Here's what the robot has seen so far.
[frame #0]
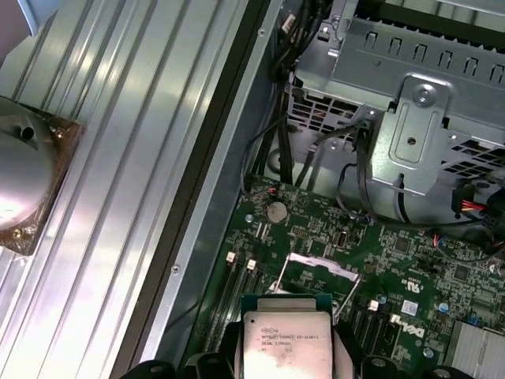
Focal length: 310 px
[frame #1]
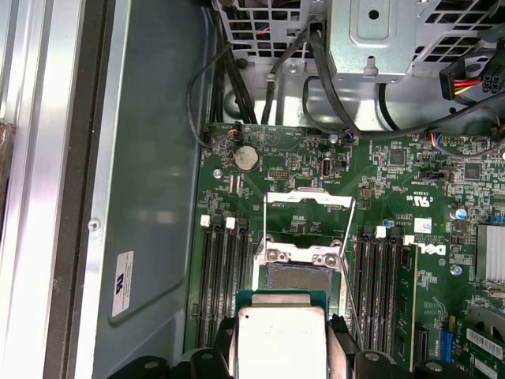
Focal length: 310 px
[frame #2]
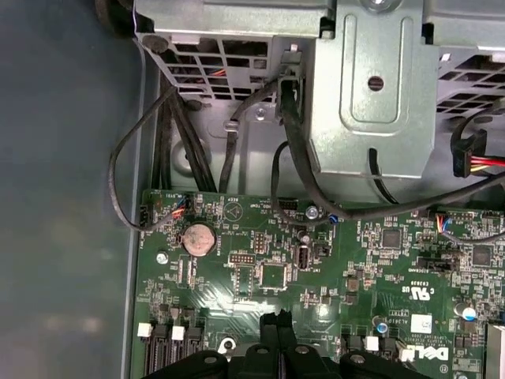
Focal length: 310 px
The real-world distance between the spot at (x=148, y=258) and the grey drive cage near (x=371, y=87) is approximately 16.2 cm.
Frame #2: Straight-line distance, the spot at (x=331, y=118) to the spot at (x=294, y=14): 4.5 cm.
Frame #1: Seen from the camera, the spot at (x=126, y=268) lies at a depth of 15.6 cm.
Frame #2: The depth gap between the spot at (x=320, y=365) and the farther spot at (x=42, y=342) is 2.4 cm.
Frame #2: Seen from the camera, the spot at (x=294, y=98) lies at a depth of 14.0 cm.
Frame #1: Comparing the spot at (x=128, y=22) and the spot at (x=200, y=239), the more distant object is the spot at (x=200, y=239).
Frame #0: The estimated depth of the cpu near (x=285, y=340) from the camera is 14.9 cm.
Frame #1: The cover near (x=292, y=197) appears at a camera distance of 25.5 cm.
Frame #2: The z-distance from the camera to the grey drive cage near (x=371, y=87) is 12.0 cm.
